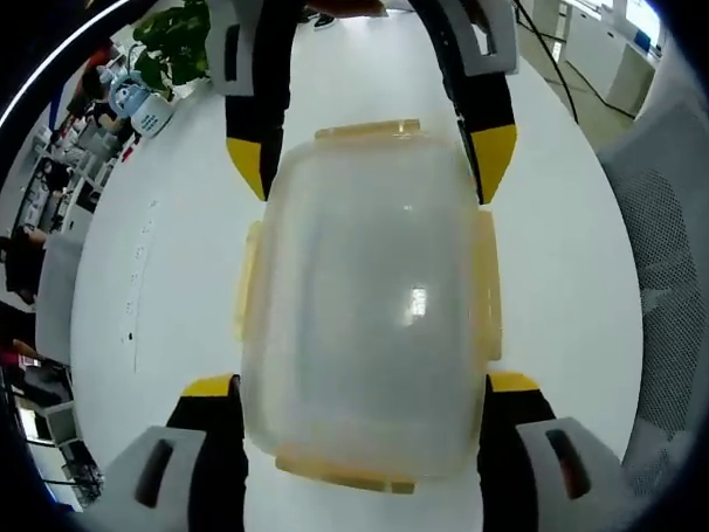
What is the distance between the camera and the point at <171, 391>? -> approximately 18.8 cm
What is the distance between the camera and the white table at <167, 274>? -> approximately 23.2 cm
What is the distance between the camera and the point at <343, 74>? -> approximately 26.4 cm
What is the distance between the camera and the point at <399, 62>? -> approximately 24.9 cm
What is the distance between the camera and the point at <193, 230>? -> approximately 23.8 cm
